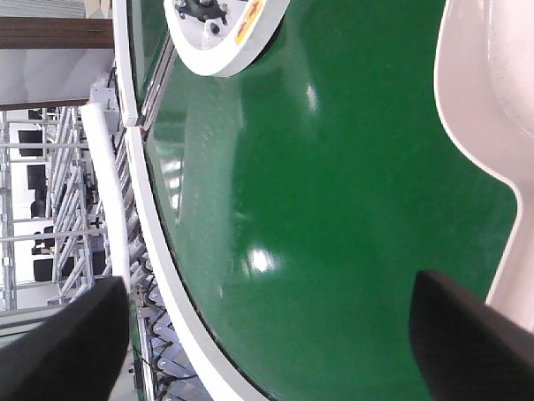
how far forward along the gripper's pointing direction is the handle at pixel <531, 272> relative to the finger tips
Looks like 9.8 cm.
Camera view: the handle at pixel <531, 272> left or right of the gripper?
Right, that's it.
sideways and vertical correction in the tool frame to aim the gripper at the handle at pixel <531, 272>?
Go 14.0 cm right and 5.3 cm down.
